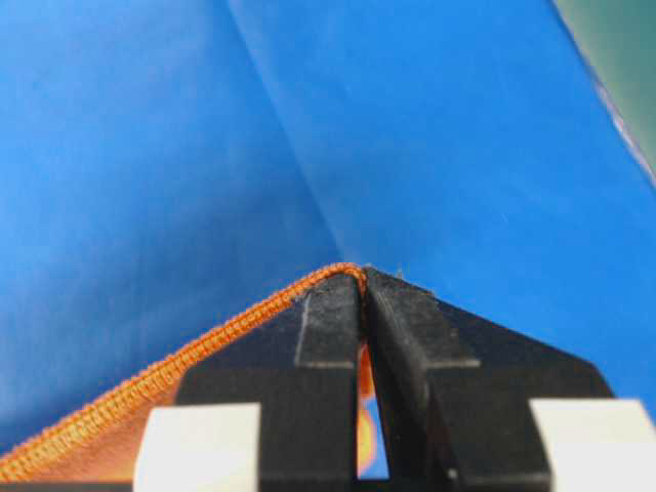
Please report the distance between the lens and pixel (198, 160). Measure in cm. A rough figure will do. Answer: 34 cm
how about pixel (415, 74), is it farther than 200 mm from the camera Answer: yes
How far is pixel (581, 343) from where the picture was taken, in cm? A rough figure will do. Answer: 32 cm
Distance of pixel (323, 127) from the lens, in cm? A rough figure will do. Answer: 35 cm
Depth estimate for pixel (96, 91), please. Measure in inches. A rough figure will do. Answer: 14 in
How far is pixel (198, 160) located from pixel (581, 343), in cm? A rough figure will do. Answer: 21 cm
